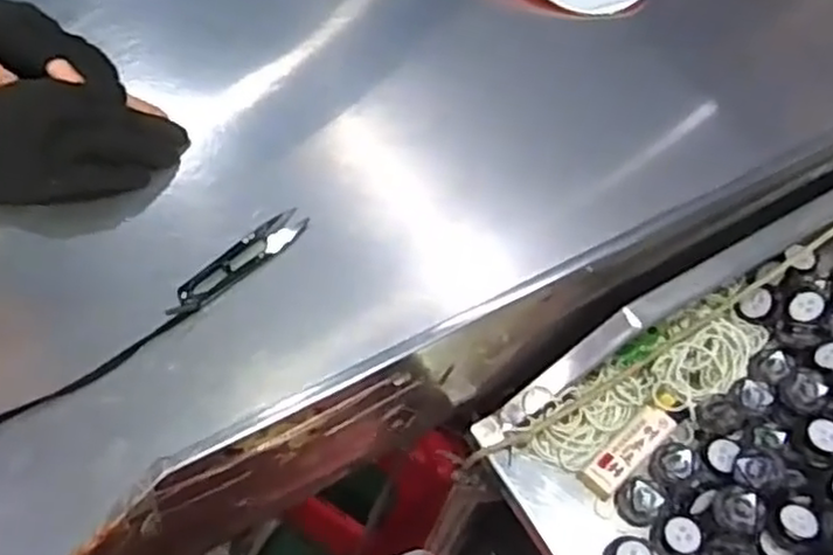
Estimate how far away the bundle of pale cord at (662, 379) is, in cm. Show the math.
Edge pixels: (541, 461), (750, 322)
Actual size: about 16.3 cm
Apparent size = sqrt((750 - 541)^2 + (461 - 322)^2) = 251 px
Focal length: about 770 px
Depth = focal length * actual size / apparent size = 770 * 16.3 / 251 = 50.0 cm
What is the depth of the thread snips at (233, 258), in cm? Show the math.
Edge pixels: (167, 313), (305, 217)
Actual size: about 11.3 cm
Apparent size = sqrt((305 - 167)^2 + (313 - 217)^2) = 168 px
Depth = focal length * actual size / apparent size = 770 * 11.3 / 168 = 51.8 cm
